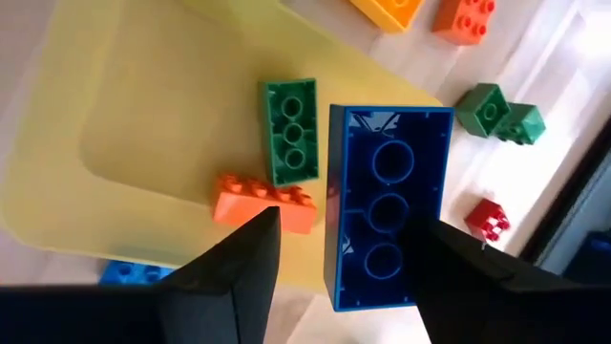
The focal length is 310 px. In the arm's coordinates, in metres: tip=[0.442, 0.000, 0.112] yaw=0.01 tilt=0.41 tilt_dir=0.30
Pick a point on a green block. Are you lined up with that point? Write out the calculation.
Green block: pixel (291, 131)
Spot straight below the gripper: (335, 225)
Gap right in the picture ≈ 0.018 m, after correcting for the viewing angle (in raw pixels, the point is left of the landing spot)
Gap up in the picture ≈ 0.023 m
Picture right, in the arm's axes = (cos(yaw), sin(yaw)) = (cos(0.01), sin(0.01)) = (1.000, 0.010)
Picture up, in the arm's axes = (-sin(yaw), cos(yaw)) = (-0.010, 1.000)
Move = gap right * picture right + gap up * picture up = 0.018 * (1.000, 0.010) + 0.023 * (-0.010, 1.000) = (0.018, 0.023) m
New position = tip + move = (0.442, 0.000) + (0.018, 0.023) = (0.460, 0.023) m
Distance to move = sqrt(0.018^2 + 0.023^2) = 0.029 m
Lined up (within 0.02 m)? 0.029 >= 0.02, so no
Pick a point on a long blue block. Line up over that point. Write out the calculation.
Long blue block: pixel (387, 204)
Spot straight below the gripper: (335, 225)
Gap right in the picture ≈ 0.010 m
Gap up in the picture ≈ 0.012 m
Picture right, in the arm's axes = (cos(yaw), sin(yaw)) = (cos(0.01), sin(0.01)) = (1.000, 0.010)
Picture up, in the arm's axes = (-sin(yaw), cos(yaw)) = (-0.010, 1.000)
Move = gap right * picture right + gap up * picture up = 0.010 * (1.000, 0.010) + 0.012 * (-0.010, 1.000) = (0.010, 0.012) m
New position = tip + move = (0.442, 0.000) + (0.010, 0.012) = (0.452, 0.012) m
Distance to move = sqrt(0.010^2 + 0.012^2) = 0.016 m
Lined up already (within 0.02 m)? 0.016 < 0.02, so yes
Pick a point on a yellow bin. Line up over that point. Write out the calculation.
Yellow bin: pixel (144, 115)
Spot straight below the gripper: (335, 225)
Gap right in the picture ≈ -0.065 m
Gap up in the picture ≈ 0.034 m
Picture right, in the arm's axes = (cos(yaw), sin(yaw)) = (cos(0.01), sin(0.01)) = (1.000, 0.010)
Picture up, in the arm's axes = (-sin(yaw), cos(yaw)) = (-0.010, 1.000)
Move = gap right * picture right + gap up * picture up = -0.065 * (1.000, 0.010) + 0.034 * (-0.010, 1.000) = (-0.065, 0.033) m
New position = tip + move = (0.442, 0.000) + (-0.065, 0.033) = (0.377, 0.033) m
Distance to move = sqrt((-0.065)^2 + 0.033^2) = 0.073 m
Lined up already (within 0.02 m)? 0.073 >= 0.02, so no
